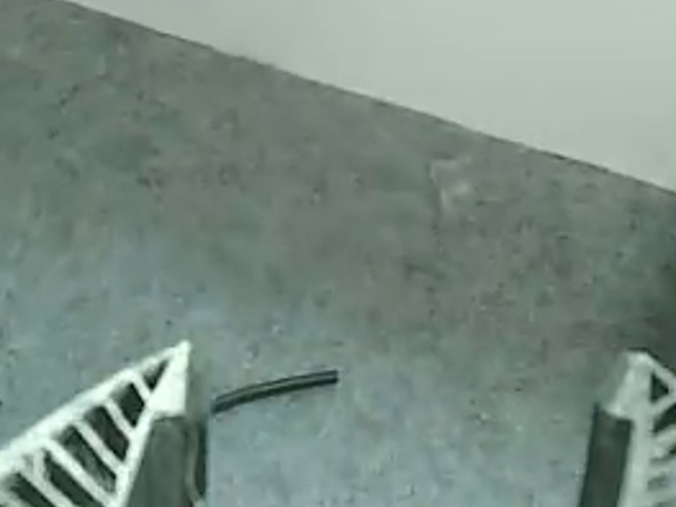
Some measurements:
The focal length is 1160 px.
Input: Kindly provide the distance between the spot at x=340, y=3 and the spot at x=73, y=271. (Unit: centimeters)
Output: 13.2 centimeters.
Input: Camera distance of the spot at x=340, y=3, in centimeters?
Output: 40.5 centimeters.
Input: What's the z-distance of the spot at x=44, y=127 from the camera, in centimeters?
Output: 40.9 centimeters.
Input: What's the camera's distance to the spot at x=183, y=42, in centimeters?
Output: 44.4 centimeters.
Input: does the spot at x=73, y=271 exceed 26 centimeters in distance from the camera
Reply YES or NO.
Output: YES.
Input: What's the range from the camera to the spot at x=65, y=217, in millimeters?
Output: 386 millimeters.
